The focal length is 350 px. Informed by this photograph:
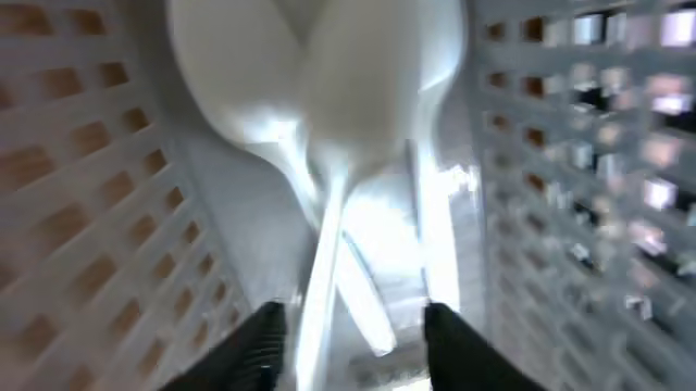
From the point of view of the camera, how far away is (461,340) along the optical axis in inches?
2.74

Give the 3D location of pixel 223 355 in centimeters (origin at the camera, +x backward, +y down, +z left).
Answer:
(-6.4, 2.9, 2.3)

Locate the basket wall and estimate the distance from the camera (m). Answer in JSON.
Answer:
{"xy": [98, 196], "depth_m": 0.081}

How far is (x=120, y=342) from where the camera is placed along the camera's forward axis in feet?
0.26

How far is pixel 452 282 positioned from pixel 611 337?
73 mm

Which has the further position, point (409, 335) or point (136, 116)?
point (409, 335)

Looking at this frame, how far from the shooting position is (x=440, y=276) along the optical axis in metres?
0.15

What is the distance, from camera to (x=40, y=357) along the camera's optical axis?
0.06 meters

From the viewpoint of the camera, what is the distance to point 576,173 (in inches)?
3.33

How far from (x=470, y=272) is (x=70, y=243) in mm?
140

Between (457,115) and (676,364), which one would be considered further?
(457,115)

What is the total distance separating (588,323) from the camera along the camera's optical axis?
0.307 ft

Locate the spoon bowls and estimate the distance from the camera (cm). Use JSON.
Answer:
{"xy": [326, 75], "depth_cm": 11.6}

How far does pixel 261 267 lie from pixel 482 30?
119mm

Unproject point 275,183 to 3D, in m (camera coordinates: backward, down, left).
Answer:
(-0.132, -0.005, 0.028)

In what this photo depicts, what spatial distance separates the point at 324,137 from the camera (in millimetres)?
124

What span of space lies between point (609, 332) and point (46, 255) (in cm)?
12.6

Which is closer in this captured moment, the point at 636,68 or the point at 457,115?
the point at 636,68

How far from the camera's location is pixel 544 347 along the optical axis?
12.1 centimetres
